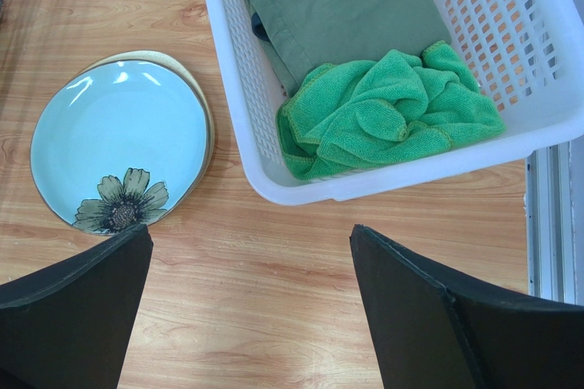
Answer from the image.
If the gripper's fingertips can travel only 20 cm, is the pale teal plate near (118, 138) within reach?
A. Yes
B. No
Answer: B
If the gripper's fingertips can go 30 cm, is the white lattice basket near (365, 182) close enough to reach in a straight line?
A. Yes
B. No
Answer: A
